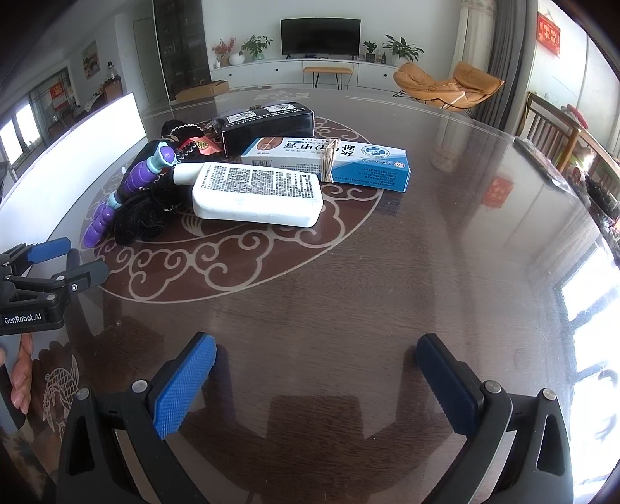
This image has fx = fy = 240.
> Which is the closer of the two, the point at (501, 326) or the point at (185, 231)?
That would be the point at (501, 326).
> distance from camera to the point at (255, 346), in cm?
Approximately 11.1 centimetres.
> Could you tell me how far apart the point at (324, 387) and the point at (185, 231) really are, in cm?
Roughly 14.2 centimetres.
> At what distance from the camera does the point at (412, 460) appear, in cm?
7.5 centimetres, roughly.
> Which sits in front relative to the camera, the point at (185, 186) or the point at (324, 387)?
That would be the point at (324, 387).
